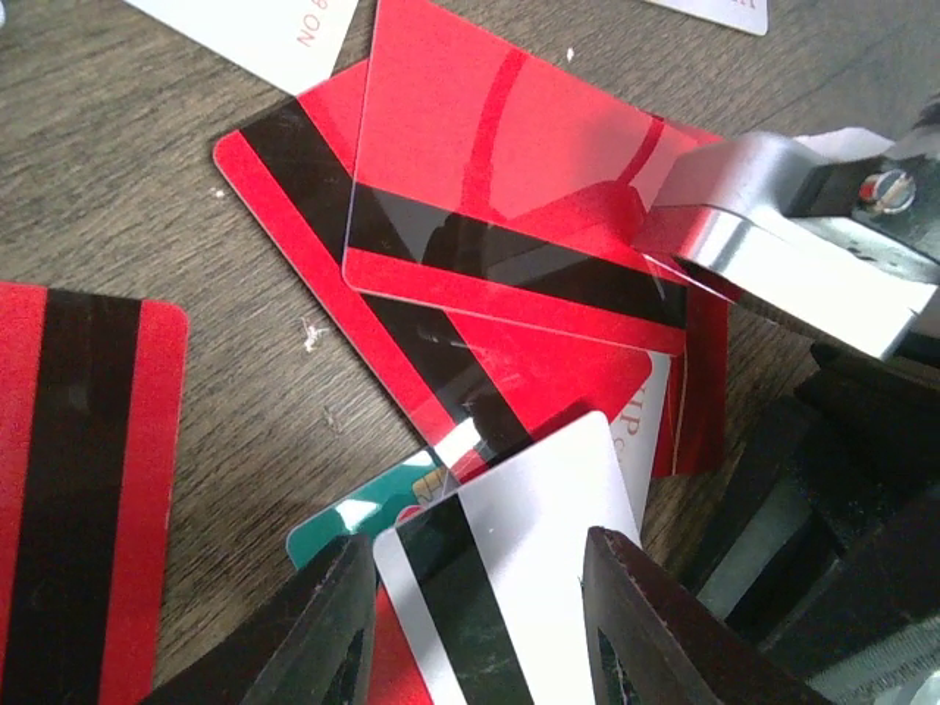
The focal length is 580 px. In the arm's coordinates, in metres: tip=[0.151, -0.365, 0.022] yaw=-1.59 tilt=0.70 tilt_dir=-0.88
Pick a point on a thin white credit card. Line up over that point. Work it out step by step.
Thin white credit card: at (481, 572)
Spot straight below the gripper: (446, 548)
Offset right in the picture ≈ 0.008 m
Offset up in the picture ≈ -0.006 m
Picture right, in the arm's axes = (cos(yaw), sin(yaw)) = (cos(-1.59), sin(-1.59)) = (-0.019, -1.000)
Picture up, in the arm's axes = (-sin(yaw), cos(yaw)) = (1.000, -0.019)
Move = offset right * picture right + offset up * picture up = 0.008 * (-0.019, -1.000) + (-0.006) * (1.000, -0.019) = (-0.006, -0.008) m
New position = tip + move = (0.151, -0.365) + (-0.006, -0.008) = (0.145, -0.373) m
Distance to move = sqrt((-0.006)^2 + (-0.008)^2) = 0.010 m
Lined up already (within 0.02 m)? 0.010 < 0.02, so yes
